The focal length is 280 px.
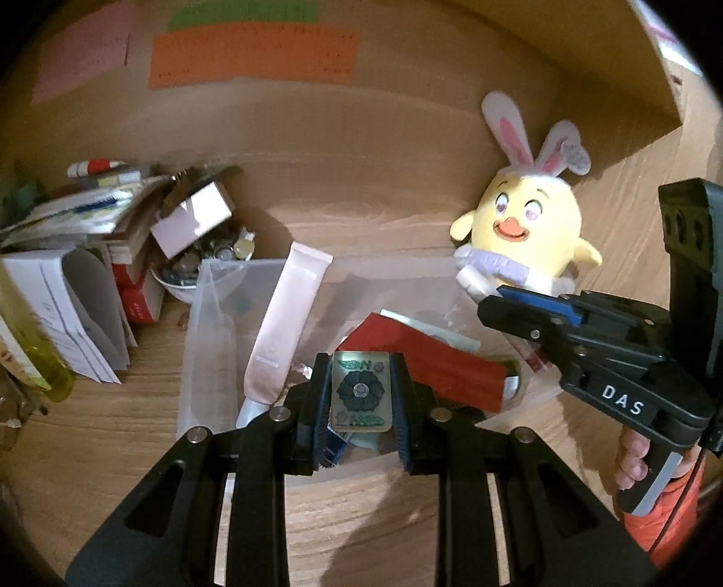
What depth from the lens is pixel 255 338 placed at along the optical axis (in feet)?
0.779

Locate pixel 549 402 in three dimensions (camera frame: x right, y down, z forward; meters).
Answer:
(0.202, 0.119, 0.231)

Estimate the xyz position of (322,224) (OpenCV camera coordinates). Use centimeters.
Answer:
(-4.7, -8.3, 32.8)

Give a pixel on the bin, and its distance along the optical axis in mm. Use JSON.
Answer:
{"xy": [212, 325], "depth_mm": 182}

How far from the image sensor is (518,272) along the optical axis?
270mm

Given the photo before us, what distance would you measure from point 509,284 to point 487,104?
229 mm

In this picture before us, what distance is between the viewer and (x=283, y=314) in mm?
189

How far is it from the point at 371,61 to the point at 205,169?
0.204m

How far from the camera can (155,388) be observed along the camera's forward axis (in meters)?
0.177

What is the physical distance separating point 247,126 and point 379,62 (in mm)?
151

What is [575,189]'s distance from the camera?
0.961 feet

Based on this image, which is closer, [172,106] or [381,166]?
[172,106]

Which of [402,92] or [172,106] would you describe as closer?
[172,106]

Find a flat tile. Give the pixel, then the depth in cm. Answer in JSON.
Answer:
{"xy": [360, 392], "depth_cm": 11.1}

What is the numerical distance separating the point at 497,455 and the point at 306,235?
1.021ft

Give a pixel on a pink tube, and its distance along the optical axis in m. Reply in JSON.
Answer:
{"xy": [283, 325], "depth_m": 0.187}

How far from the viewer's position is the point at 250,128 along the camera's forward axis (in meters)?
0.225

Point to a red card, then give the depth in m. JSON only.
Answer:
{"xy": [424, 356], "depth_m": 0.200}

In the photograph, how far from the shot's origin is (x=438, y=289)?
0.929ft

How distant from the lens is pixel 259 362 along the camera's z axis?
17.3 centimetres

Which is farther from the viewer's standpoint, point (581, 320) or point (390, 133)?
point (390, 133)
